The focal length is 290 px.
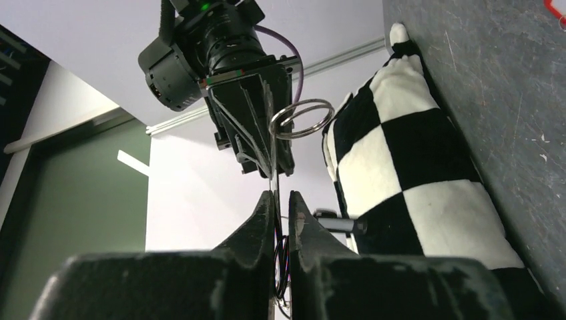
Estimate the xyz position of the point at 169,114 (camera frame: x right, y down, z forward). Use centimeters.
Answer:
(-46.0, -18.2, 111.8)

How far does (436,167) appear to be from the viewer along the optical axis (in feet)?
1.656

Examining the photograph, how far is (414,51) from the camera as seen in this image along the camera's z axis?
62.1 centimetres

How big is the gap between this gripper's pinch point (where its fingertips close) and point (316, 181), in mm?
698

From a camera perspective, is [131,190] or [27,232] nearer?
[131,190]

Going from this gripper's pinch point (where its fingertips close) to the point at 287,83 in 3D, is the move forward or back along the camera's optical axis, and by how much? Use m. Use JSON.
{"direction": "forward", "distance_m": 0.061}

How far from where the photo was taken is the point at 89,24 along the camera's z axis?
766 mm

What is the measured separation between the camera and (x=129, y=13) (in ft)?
2.473

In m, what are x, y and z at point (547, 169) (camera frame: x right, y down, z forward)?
(0.300, 0.009, 0.329)

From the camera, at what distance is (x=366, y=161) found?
592 millimetres

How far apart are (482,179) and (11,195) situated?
6.461 ft

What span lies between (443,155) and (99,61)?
96.4 centimetres

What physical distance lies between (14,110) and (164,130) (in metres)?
2.004

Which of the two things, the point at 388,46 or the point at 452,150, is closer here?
the point at 452,150

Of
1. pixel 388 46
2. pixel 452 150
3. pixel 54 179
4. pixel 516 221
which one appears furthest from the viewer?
pixel 54 179

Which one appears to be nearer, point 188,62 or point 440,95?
point 188,62

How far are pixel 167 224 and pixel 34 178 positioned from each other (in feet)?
3.202

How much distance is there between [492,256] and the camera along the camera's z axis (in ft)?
1.383

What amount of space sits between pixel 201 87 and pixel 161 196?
2.916 ft

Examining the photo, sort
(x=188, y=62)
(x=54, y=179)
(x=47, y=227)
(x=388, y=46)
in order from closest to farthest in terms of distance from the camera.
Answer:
(x=188, y=62), (x=388, y=46), (x=47, y=227), (x=54, y=179)

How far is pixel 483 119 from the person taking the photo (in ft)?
1.430

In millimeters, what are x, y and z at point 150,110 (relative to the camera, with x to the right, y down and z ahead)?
(-516, -191, 1080)

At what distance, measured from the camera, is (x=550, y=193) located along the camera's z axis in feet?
1.108

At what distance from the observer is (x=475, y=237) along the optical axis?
0.437 metres

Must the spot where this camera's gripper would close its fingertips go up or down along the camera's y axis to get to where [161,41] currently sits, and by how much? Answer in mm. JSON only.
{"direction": "up", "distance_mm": 137}

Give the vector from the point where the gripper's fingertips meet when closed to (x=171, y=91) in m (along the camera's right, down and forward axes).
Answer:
(-0.116, -0.089, 0.141)

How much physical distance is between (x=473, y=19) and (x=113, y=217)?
1245 mm
